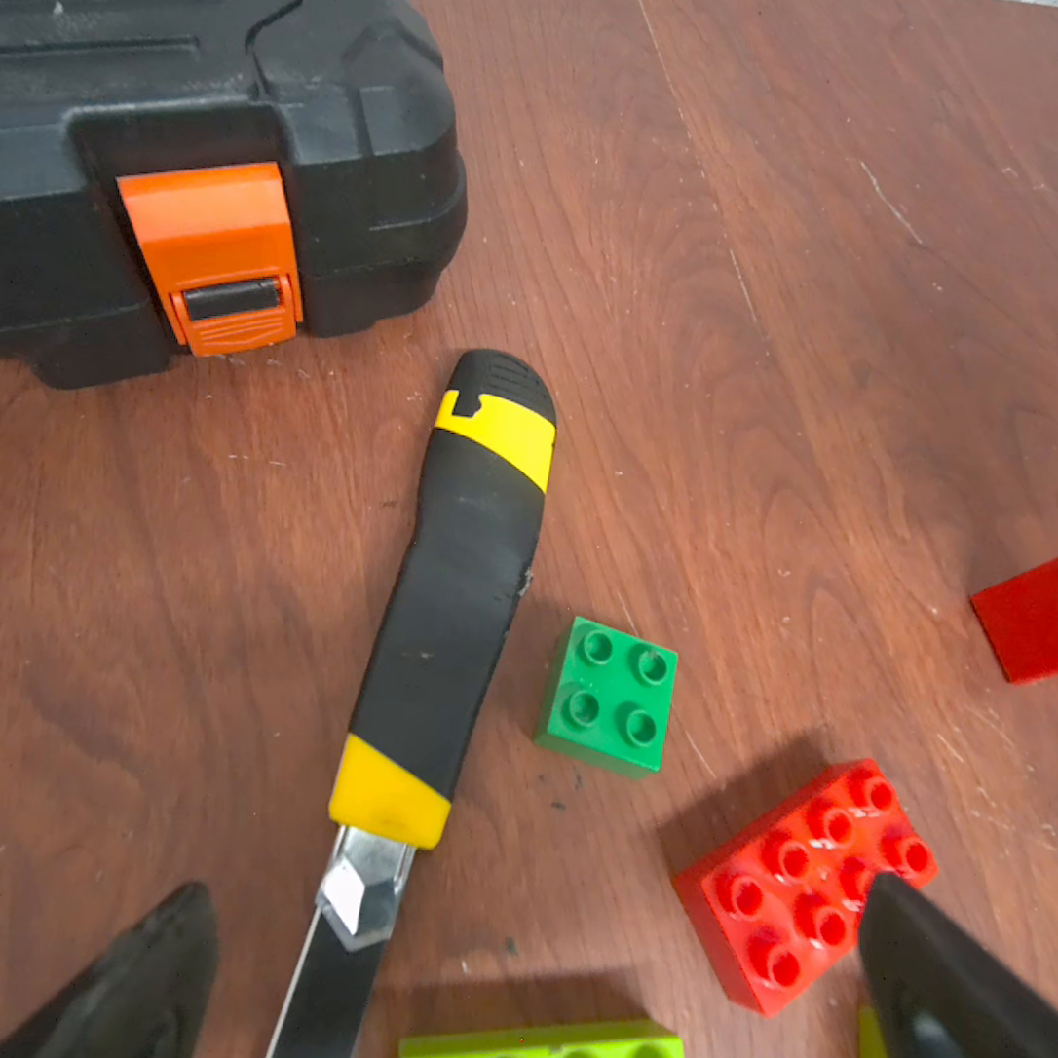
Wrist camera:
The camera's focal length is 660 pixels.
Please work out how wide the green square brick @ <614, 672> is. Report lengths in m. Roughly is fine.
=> 0.03 meters.
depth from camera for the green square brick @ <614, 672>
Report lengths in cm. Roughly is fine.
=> 18 centimeters.
